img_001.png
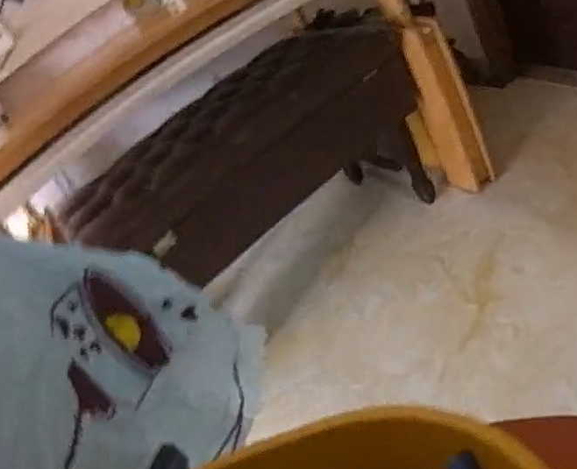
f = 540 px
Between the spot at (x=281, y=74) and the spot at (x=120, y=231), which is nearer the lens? the spot at (x=120, y=231)
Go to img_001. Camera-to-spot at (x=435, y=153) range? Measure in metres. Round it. 1.4 meters
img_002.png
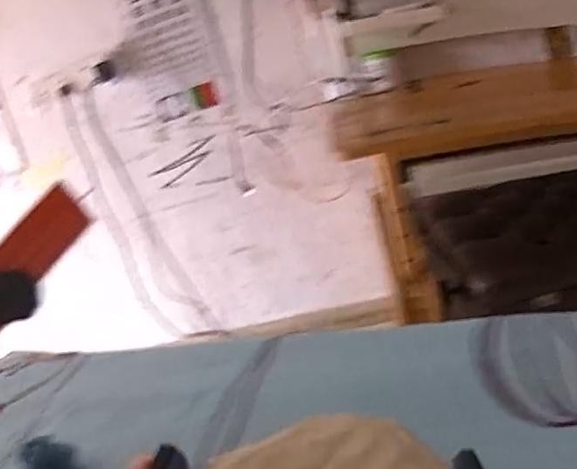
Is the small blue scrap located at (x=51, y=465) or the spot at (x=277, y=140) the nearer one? the small blue scrap located at (x=51, y=465)
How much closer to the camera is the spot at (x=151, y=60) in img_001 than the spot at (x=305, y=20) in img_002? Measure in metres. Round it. 0.5 meters
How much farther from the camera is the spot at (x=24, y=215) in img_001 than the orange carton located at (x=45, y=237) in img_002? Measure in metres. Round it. 1.3 meters
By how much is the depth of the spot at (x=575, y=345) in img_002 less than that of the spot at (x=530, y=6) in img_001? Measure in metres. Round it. 1.3 meters
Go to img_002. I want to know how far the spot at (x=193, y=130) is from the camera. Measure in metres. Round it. 1.5 meters
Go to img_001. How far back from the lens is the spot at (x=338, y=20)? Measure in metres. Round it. 1.4 meters
